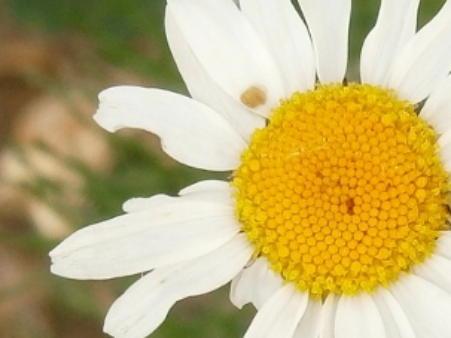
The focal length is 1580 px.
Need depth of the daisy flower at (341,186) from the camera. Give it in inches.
4.3 in
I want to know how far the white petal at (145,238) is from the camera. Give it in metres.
0.109 m
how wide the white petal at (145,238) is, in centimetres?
0.4 cm
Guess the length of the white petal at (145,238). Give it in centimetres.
1.3 cm
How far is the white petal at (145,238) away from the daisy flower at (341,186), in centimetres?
1.4 cm
